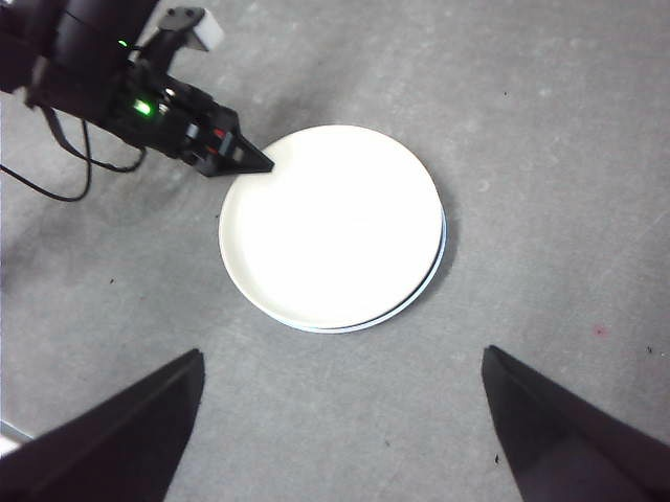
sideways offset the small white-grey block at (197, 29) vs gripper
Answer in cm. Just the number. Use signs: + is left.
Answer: 11.5
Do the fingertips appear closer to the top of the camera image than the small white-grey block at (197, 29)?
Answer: no
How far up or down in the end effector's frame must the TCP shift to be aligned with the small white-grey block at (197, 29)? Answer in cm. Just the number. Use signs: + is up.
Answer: 9.8
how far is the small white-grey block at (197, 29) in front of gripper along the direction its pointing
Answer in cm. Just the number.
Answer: 30.6
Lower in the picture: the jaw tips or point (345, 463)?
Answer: point (345, 463)
